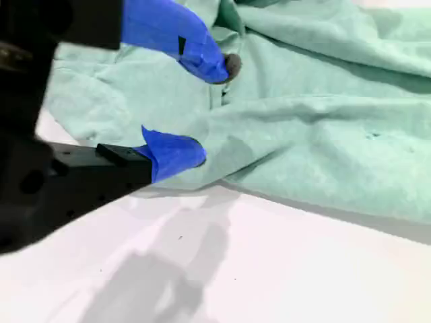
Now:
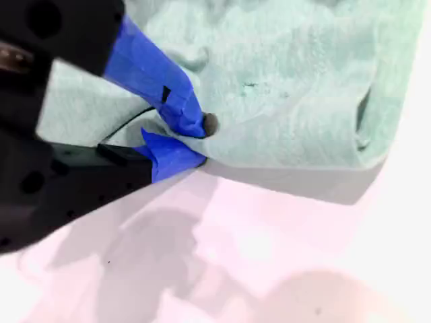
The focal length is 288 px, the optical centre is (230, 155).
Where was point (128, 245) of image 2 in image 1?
[225, 254]
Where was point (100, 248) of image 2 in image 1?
[195, 255]
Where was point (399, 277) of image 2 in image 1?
out of view
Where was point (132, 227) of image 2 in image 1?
[229, 238]
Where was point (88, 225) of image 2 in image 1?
[182, 232]
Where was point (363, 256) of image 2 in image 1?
out of view
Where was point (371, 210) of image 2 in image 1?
out of view
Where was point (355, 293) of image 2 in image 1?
out of view
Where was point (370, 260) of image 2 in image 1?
out of view
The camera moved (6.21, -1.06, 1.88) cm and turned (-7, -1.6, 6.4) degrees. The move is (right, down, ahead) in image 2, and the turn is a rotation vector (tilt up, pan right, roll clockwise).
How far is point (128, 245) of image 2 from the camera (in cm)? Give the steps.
Match in image 1: (225, 254)
Lens distortion: too large to triangulate
Depth ≈ 15.6 cm
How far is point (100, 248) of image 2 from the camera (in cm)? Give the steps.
Match in image 1: (195, 255)
Lens distortion: too large to triangulate
Depth ≈ 16.2 cm
